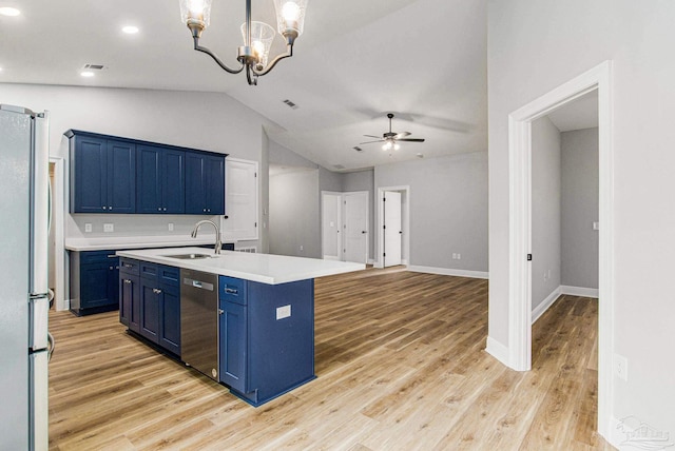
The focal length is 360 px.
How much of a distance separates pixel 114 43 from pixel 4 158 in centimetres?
303

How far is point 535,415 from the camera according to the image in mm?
2123

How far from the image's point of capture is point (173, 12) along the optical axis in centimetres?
317

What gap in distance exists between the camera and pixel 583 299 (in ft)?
17.1

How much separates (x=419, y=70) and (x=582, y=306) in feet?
12.7

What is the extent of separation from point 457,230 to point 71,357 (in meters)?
6.72

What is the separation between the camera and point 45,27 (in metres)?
3.12

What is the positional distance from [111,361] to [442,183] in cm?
670

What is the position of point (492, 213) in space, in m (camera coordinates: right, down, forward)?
(1.36, -0.11, 3.13)

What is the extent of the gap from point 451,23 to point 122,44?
3.42 m

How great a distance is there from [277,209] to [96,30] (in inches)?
284

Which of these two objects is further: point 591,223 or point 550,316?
point 591,223

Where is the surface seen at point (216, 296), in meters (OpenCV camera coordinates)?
(-0.82, 0.48, 2.40)

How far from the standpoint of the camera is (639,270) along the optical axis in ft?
5.66

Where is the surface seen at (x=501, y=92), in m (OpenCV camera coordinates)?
(1.39, -1.13, 3.01)

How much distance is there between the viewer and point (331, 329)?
12.6 feet

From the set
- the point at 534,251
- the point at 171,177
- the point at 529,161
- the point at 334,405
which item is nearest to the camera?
the point at 334,405

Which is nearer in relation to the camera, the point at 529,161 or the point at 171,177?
the point at 529,161

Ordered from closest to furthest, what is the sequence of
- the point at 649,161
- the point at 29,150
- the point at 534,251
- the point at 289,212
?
the point at 29,150 < the point at 649,161 < the point at 534,251 < the point at 289,212

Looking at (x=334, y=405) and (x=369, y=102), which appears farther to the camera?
(x=369, y=102)

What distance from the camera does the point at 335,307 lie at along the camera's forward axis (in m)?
4.84

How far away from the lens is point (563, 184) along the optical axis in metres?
5.66

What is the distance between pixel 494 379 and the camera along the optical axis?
261cm
